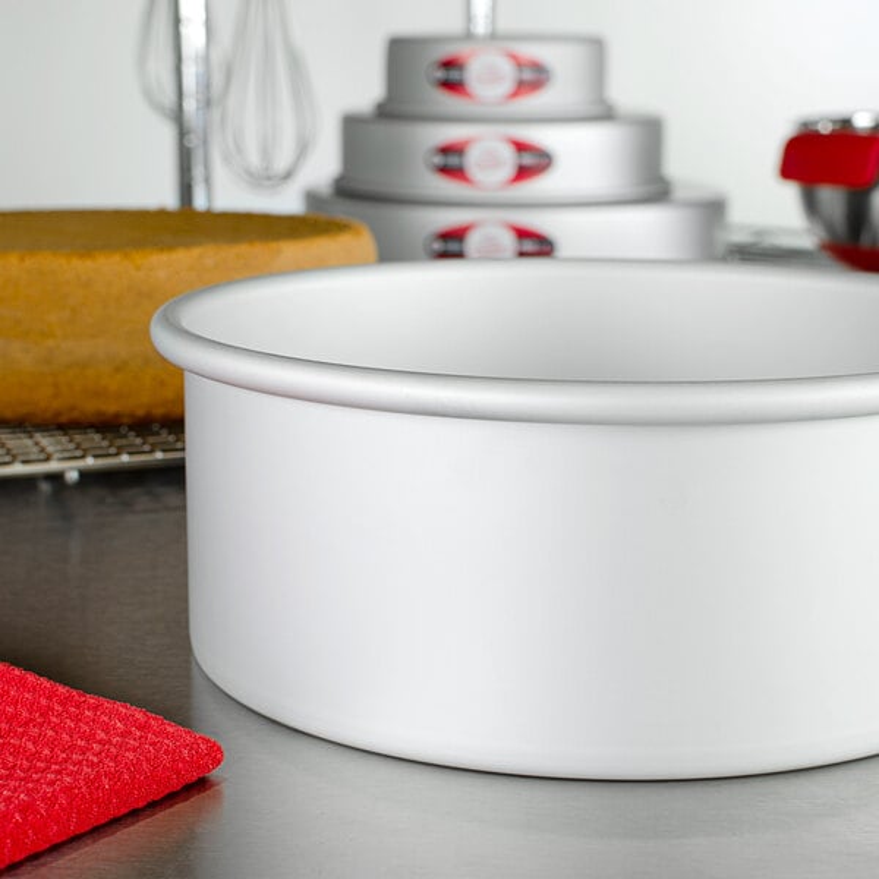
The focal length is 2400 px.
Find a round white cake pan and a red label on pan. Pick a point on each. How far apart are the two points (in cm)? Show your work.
Round white cake pan: at (539, 227), depth ≈ 178.8 cm
Red label on pan: at (488, 242), depth ≈ 178.6 cm
Offset across the image ≈ 4.0 cm
Depth offset = 178.8 - 178.6 = 0.2 cm
Total distance = sqrt(offset across the image^2 + depth offset^2) = sqrt(4.0^2 + 0.2^2) = 4.0 cm
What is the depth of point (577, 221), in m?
1.789
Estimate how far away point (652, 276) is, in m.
1.204
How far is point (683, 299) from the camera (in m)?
1.209
